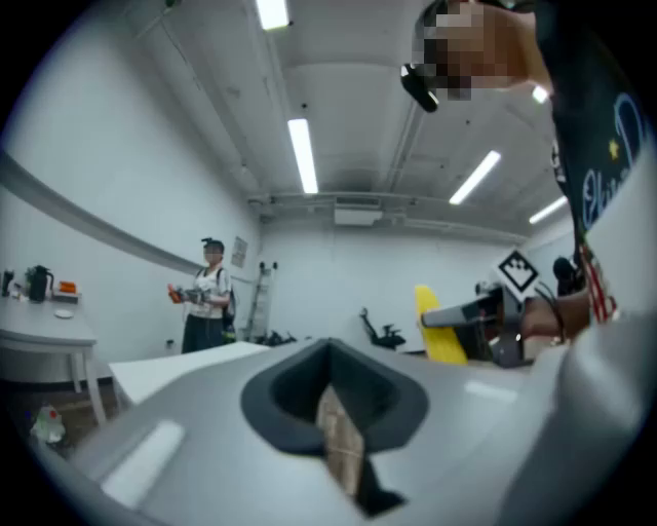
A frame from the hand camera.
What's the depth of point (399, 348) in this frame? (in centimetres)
approx. 264.3 cm

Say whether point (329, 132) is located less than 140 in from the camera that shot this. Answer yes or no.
yes

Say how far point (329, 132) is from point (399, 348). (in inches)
approx. 154.0 in

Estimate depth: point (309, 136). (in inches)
approx. 57.2 in

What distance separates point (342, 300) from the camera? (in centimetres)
approx. 298.5 cm

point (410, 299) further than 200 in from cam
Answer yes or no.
no

